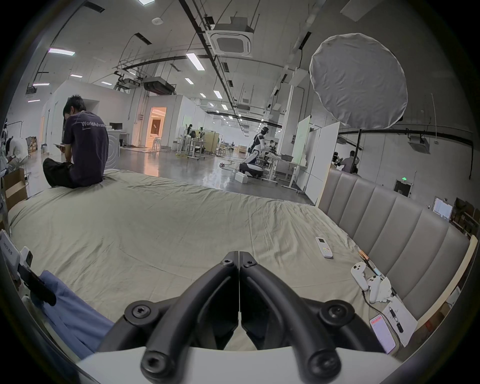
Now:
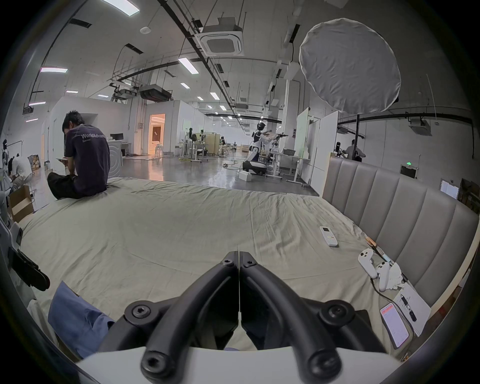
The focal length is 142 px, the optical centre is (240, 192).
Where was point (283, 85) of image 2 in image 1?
[286, 91]
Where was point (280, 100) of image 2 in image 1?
[282, 105]
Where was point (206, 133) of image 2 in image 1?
[206, 130]
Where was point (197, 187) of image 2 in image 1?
[195, 187]
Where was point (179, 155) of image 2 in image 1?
[176, 150]
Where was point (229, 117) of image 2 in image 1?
[230, 117]
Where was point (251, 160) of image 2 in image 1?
[248, 163]
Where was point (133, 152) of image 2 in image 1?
[130, 143]
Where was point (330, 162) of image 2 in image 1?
[330, 174]
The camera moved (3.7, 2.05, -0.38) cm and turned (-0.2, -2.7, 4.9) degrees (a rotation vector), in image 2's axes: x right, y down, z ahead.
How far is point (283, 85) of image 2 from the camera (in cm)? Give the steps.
Same point in image 1: (286, 91)
Lens distortion: too large to triangulate
Depth by eye ≈ 533.6 cm
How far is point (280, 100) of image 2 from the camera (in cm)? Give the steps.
Same point in image 1: (282, 105)
Lens distortion: too large to triangulate
Depth by eye ≈ 605.0 cm
